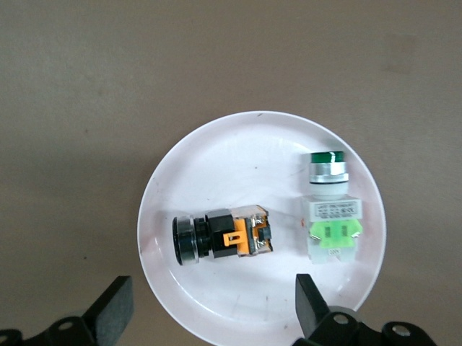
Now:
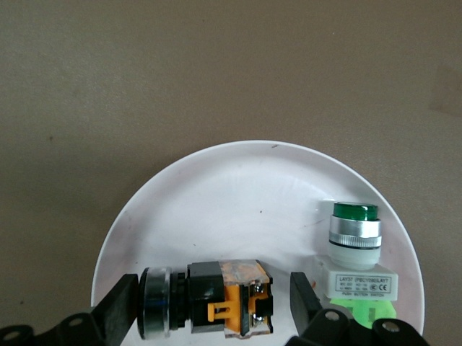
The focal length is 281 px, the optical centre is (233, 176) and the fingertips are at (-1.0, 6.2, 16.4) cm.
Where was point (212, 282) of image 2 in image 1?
[225, 219]
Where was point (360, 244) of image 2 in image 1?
[331, 180]
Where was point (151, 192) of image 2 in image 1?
[171, 161]
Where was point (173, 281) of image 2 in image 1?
[196, 223]
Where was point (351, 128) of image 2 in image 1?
[320, 94]
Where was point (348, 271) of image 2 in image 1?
[324, 201]
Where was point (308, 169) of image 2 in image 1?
[289, 130]
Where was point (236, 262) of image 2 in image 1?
[241, 208]
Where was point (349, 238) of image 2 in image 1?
[323, 177]
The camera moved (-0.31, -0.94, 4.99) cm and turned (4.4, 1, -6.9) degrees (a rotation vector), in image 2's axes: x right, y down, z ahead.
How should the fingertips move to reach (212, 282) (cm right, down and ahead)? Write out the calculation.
Same point in image 1: (225, 219)
Lens distortion: small
Without the rotation = (225, 219) rotated by (-4.4, -1, 6.9) degrees = (213, 240)
Parallax in y = 240 − 282 = -42 px
Pixels from centre = 240 − 176 = 64 px
Depth = (focal length × move down − pixels from centre × move ahead) / parallax = (281 × (-0.94) − 64 × 4.99) / (-42) = (-264.14 − 319.36) / (-42) = -583.5 / (-42) = 13.9 cm
Right of the camera = (x − centre x) × depth / focal length = (212 − 233) × 13.9 / 281 = -1.0 cm
Down from the camera = (y − centre y) × depth / focal length = (282 − 176) × 13.9 / 281 = 5.2 cm
From the fingertips = (right, down, depth) − fingertips = (-1.0, 5.2, 13.9) − (-1.0, 6.2, 16.4) = (0.0, -1.0, -2.5) cm
Would the fingertips close on that exact spot? maybe
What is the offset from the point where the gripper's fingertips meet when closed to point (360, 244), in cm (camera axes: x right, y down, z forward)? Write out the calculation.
Same point in image 1: (331, 180)
Lens distortion: small
Without the rotation = (331, 180) rotated by (-4.4, -1, 6.9) degrees = (324, 213)
Parallax in x = 324 − 360 = -36 px
Pixels from centre = 324 − 233 = 91 px
Depth = (focal length × move right − pixels from centre × move ahead) / parallax = (281 × (-0.31) − 91 × 4.99) / (-36) = (-87.11 − 454.09) / (-36) = -541.2 / (-36) = 15.0 cm
Right of the camera = (x − centre x) × depth / focal length = (360 − 233) × 15.0 / 281 = 6.8 cm
Down from the camera = (y − centre y) × depth / focal length = (244 − 176) × 15.0 / 281 = 3.6 cm
From the fingertips = (right, down, depth) − fingertips = (6.8, 3.6, 15.0) − (-1.0, 6.2, 16.4) = (7.8, -2.6, -1.4) cm
Would the fingertips close on that exact spot? no
